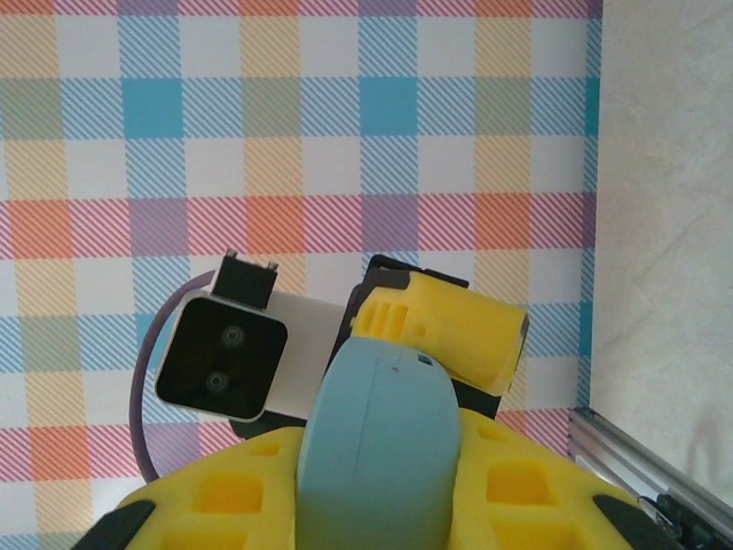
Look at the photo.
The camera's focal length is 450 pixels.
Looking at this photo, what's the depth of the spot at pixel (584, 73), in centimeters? 68.8
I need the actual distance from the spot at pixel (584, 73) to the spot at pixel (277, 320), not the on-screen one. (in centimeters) 71.8
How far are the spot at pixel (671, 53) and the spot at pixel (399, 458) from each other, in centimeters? 60.5
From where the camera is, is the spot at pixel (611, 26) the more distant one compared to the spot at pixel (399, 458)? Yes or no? yes
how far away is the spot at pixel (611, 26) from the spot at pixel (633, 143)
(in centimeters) 17.4
